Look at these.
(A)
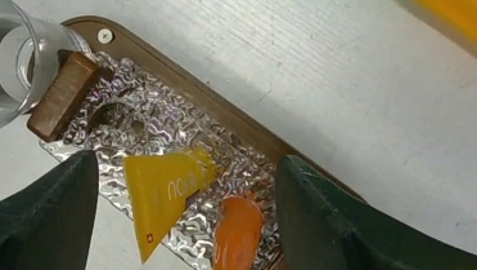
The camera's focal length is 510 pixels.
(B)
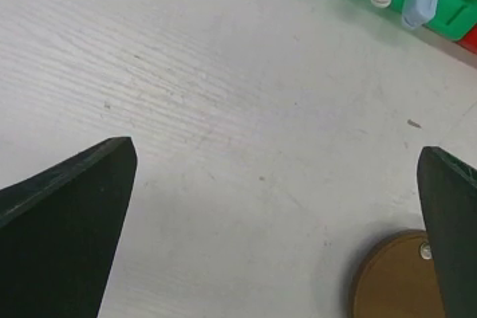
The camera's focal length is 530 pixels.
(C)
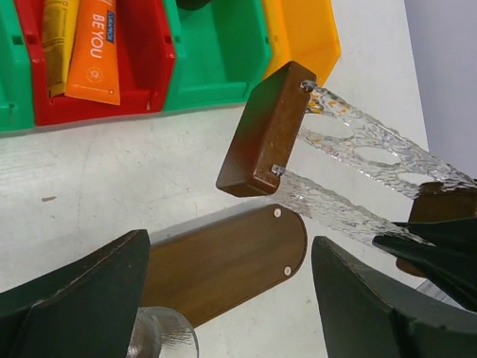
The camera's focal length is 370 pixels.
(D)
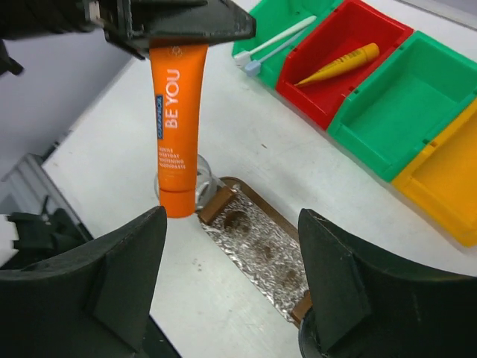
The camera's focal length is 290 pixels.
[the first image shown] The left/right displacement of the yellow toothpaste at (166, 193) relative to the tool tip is 0.011 m to the left.
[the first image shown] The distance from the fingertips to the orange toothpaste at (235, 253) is 0.096 m.
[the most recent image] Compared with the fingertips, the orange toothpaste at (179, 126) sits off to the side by 0.039 m to the left.
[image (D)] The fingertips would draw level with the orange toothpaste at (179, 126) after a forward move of 0.082 m.
